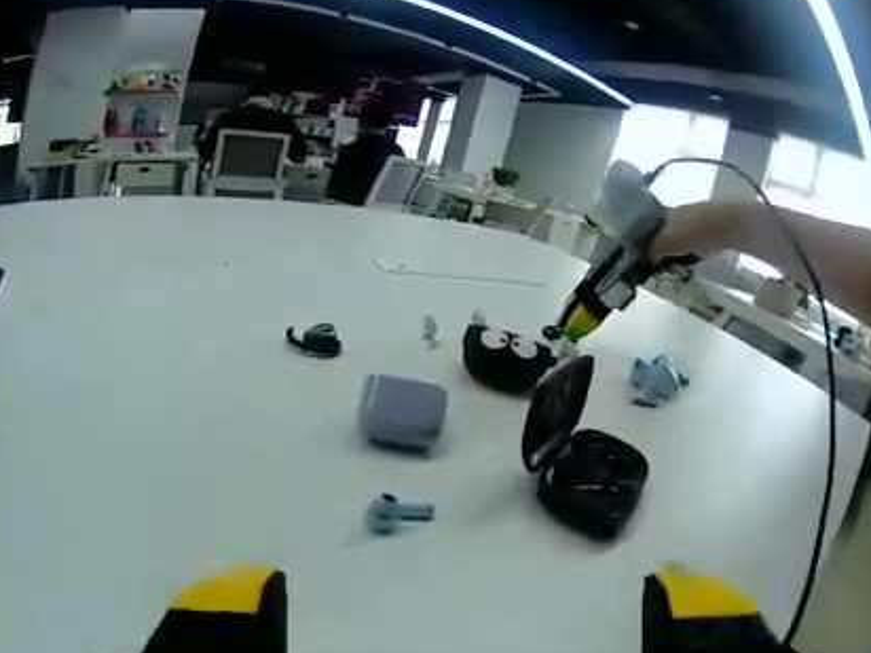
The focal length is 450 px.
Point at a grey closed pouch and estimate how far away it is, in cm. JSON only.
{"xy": [404, 411], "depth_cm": 24.2}
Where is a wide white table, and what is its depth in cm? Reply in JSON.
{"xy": [94, 446], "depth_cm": 16.8}
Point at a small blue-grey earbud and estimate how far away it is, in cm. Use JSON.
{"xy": [394, 514], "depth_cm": 18.8}
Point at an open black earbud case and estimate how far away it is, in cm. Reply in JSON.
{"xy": [580, 468], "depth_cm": 23.8}
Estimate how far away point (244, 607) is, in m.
0.083
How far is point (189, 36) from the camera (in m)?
2.428
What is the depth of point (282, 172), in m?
2.325
